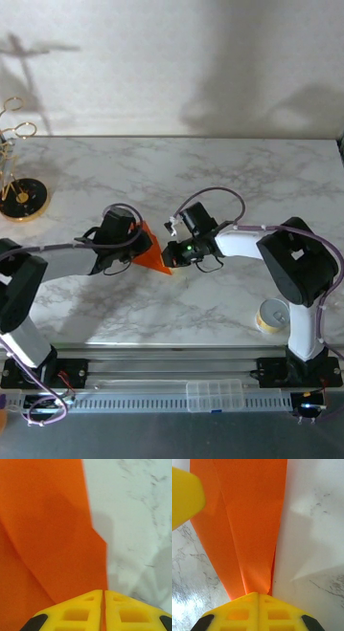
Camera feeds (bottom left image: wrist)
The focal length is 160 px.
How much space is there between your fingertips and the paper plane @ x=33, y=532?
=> Approx. 2.2 inches.
